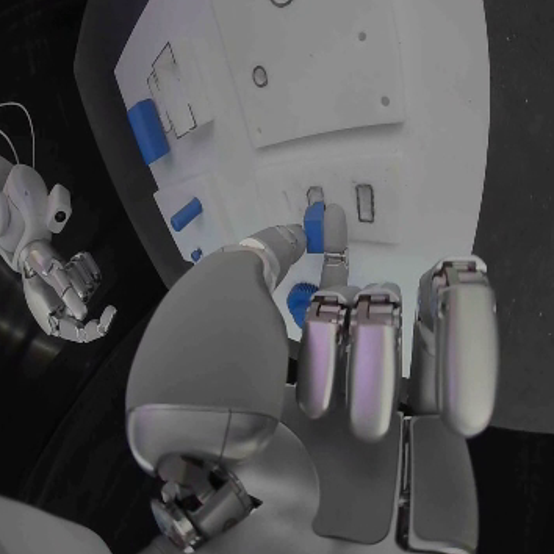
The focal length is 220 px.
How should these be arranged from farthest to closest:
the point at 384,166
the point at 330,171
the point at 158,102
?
the point at 158,102 → the point at 330,171 → the point at 384,166

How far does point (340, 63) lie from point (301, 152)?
0.06 meters

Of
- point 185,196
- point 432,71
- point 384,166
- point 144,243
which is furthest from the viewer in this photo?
point 144,243

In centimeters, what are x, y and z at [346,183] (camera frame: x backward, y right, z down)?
(-13.1, 4.6, -4.9)

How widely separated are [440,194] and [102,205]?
119.4 cm

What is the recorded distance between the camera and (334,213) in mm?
135

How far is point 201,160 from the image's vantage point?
0.21 metres

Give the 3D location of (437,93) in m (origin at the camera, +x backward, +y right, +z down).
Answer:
(-0.076, 0.084, -0.077)

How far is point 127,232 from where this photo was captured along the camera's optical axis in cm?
93.0

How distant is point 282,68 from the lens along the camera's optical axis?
108 millimetres

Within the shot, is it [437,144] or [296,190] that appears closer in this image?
[437,144]

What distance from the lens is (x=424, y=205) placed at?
4.49 inches

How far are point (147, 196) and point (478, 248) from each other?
1.517 ft

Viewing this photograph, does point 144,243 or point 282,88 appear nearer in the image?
point 282,88

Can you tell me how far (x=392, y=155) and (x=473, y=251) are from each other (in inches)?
3.24

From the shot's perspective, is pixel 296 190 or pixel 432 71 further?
pixel 296 190

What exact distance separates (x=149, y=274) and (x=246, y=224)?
108.8 centimetres

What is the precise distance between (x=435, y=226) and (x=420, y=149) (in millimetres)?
43

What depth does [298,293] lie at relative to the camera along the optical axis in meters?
0.23

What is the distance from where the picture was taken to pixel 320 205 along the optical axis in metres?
0.15

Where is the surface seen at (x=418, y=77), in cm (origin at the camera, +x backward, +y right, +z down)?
(-7.7, 7.4, -8.4)

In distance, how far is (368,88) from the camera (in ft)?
0.30

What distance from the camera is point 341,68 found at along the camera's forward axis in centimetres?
9.1
